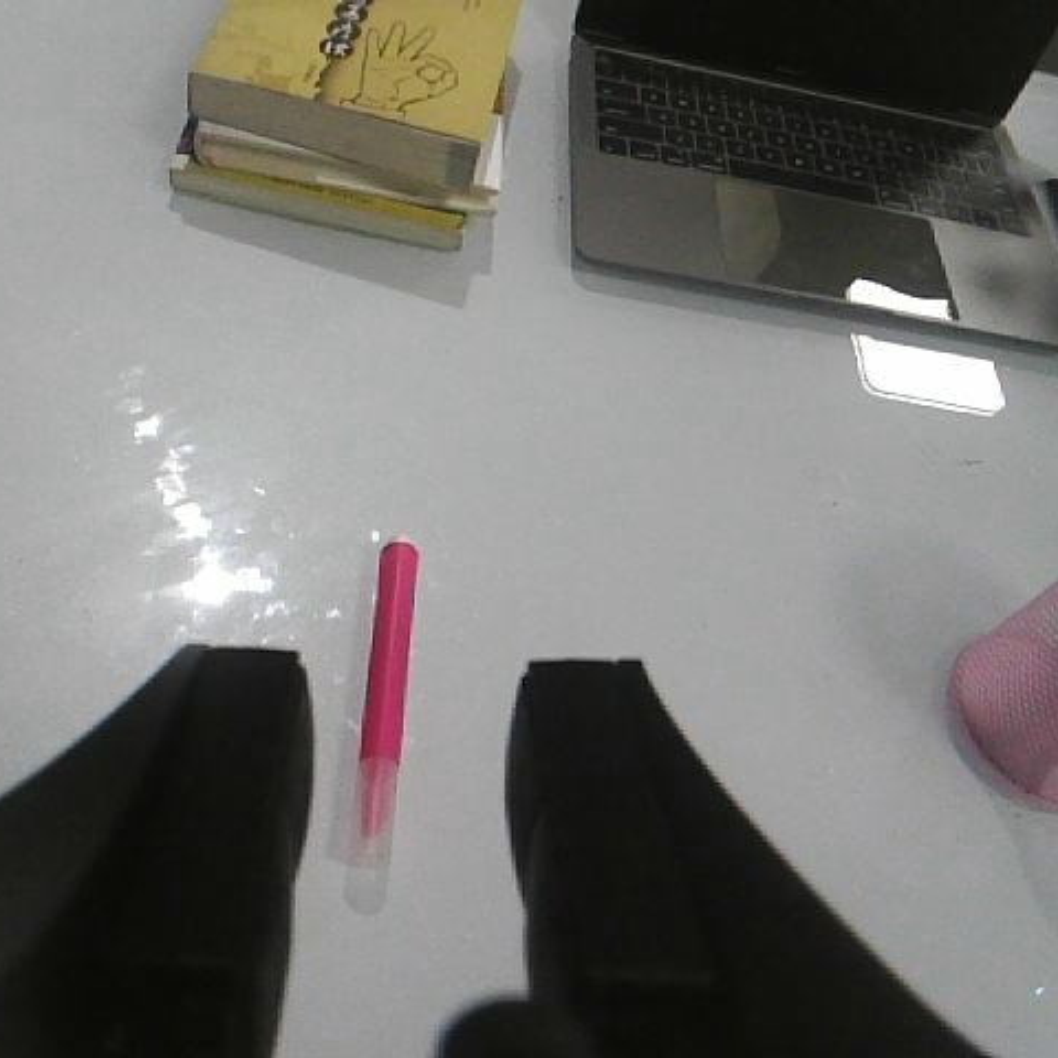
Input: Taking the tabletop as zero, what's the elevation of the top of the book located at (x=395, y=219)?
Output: approx. 1.6 centimetres
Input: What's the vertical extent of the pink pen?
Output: approx. 1.6 centimetres
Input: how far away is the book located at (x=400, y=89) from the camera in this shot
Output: approx. 53.5 centimetres
